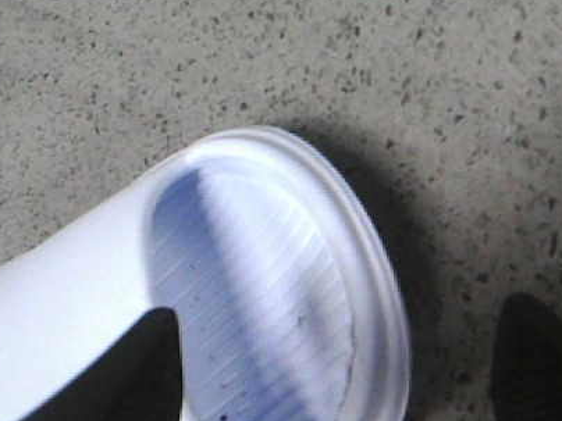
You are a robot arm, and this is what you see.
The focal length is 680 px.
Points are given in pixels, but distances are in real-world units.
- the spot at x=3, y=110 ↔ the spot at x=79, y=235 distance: 0.148 metres
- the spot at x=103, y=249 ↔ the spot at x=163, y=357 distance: 0.076 metres
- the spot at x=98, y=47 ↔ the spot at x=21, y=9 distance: 0.067 metres
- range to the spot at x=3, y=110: 0.306 metres
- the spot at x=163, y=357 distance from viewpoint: 0.104 metres
